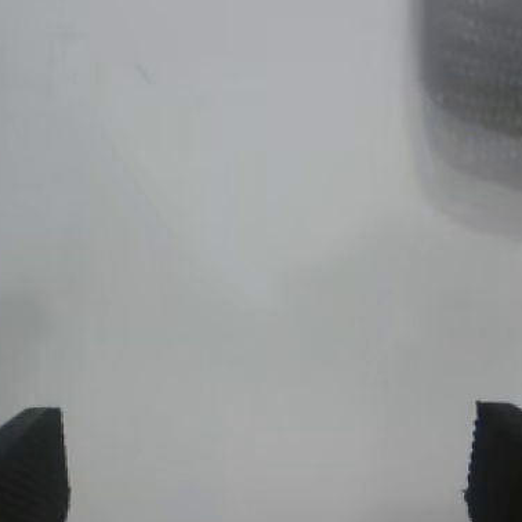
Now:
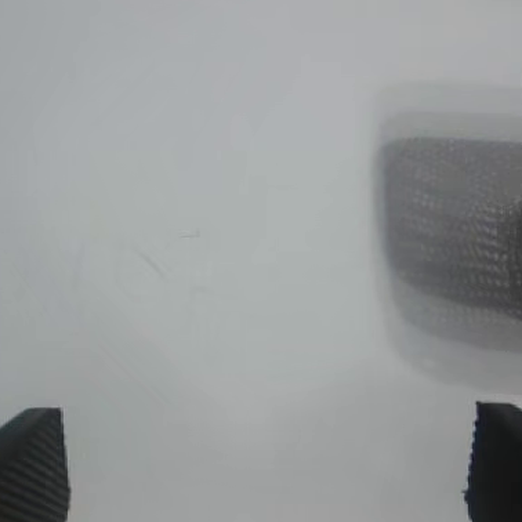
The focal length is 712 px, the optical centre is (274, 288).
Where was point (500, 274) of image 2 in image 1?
out of view
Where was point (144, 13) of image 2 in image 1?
out of view
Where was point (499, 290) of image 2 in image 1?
out of view
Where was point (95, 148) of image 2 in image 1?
out of view
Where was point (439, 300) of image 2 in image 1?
[480, 128]
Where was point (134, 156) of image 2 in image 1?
out of view
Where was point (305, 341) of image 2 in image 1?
[320, 180]
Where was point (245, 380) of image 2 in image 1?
[249, 226]
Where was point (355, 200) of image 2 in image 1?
out of view
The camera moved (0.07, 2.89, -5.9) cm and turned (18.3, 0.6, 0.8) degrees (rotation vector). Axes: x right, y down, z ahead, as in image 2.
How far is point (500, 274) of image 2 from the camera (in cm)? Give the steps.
Same point in image 1: out of view, so can't triangulate
Estimated depth ≈ 45.3 cm
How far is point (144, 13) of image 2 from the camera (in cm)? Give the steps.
Same point in image 1: out of view, so can't triangulate
Estimated depth ≈ 60.6 cm
